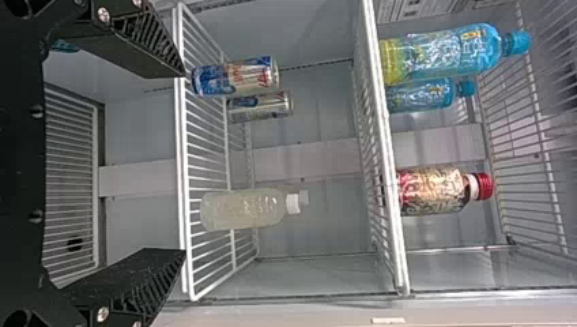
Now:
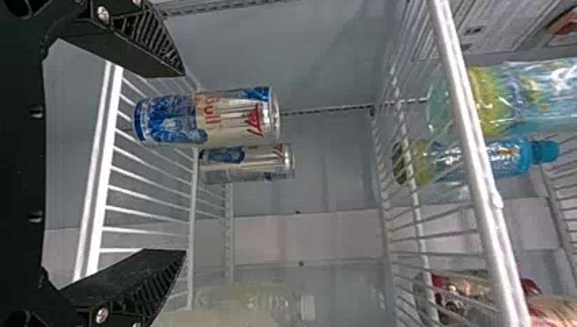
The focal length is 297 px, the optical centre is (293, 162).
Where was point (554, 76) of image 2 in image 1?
[432, 44]
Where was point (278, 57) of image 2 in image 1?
[276, 30]
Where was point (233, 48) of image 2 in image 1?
[244, 26]
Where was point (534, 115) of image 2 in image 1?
[420, 67]
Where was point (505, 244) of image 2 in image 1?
[387, 135]
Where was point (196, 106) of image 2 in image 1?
[228, 71]
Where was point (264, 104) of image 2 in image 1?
[268, 67]
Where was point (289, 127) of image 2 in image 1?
[289, 79]
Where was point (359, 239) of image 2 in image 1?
[343, 159]
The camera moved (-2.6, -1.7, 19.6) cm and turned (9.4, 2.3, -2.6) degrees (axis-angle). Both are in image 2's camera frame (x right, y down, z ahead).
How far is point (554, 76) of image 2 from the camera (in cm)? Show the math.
Same point in image 1: (432, 44)
Lens distortion: small
With the camera's turn undone = (432, 44) rotated by (-9.4, -2.3, 2.6) degrees = (415, 105)
Shift in x = 415 - 554 = -139 px
Pixels from centre = 415 - 293 = 122 px
Depth = (focal length * move right - pixels from centre * move ahead) / shift = (297 * (-2.6) - 122 * 19.6) / (-139) = (-772.2 - 2391.2) / (-139) = -3163.4 / (-139) = 22.8 cm
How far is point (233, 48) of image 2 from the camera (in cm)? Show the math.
Same point in image 1: (244, 26)
Lens distortion: small
With the camera's turn undone = (244, 26) rotated by (-9.4, -2.3, 2.6) degrees = (240, 78)
Shift in y = 78 - 48 = 30 px
Pixels from centre = 78 - 162 = -84 px
Depth = (focal length * move down - pixels from centre * move ahead) / shift = (297 * (-1.7) - (-84) * 19.6) / 30 = (-504.9 - (-1646.4)) / 30 = 1141.5 / 30 = 38.0 cm
